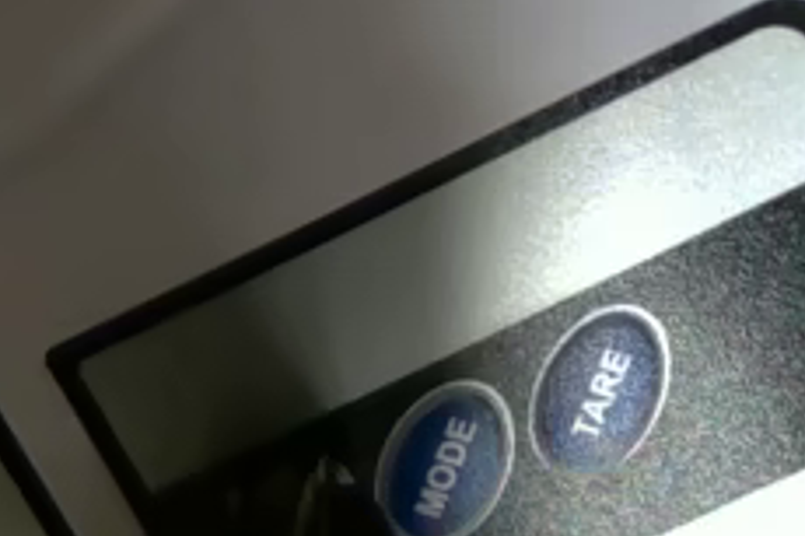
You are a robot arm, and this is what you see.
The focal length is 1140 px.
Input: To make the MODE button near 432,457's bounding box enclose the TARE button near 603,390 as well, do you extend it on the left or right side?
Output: Right.
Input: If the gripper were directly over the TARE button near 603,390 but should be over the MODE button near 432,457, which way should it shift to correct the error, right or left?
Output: Left.
